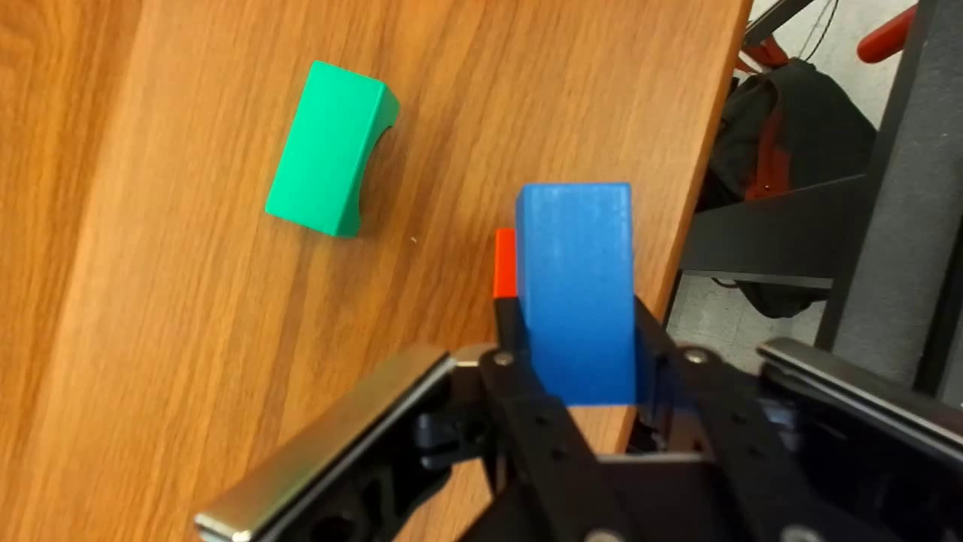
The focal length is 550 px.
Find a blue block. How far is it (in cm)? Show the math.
Pixel: (578, 287)
Endpoints: (572, 184), (579, 406)
Apparent size = sqrt((579 - 572)^2 + (406 - 184)^2) = 222 px
True size: about 6.2 cm
Distance from the camera = focal length * true size / apparent size = 550 * 6.2 / 222 = 15.4 cm
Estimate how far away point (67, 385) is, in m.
0.244
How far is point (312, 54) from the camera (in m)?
0.236
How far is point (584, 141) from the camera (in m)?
0.229
